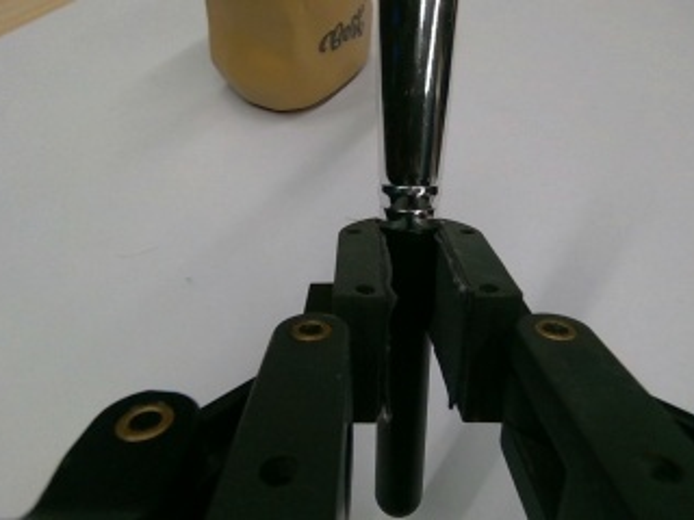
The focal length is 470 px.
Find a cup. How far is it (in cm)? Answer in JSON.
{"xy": [287, 48], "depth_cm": 20.7}
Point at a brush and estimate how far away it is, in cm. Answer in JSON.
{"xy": [415, 98], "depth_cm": 8.9}
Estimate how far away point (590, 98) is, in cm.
23.8
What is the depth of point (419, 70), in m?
0.087
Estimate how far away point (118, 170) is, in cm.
21.3
